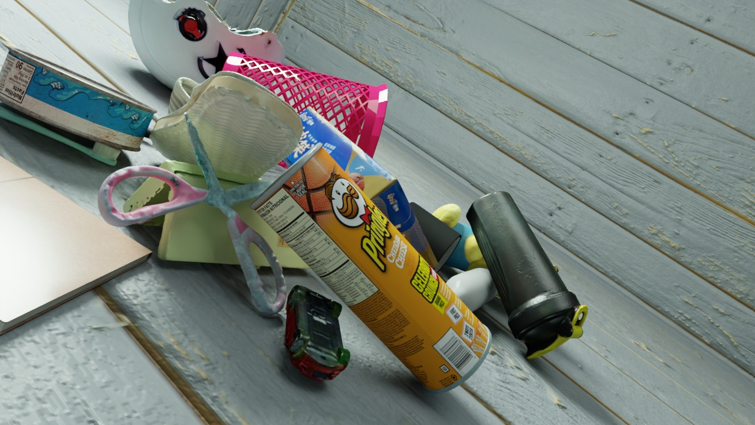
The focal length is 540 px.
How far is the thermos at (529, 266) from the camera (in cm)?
73.9
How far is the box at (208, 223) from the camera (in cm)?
48.7
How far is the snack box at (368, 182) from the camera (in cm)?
64.6
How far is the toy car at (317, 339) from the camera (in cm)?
40.1
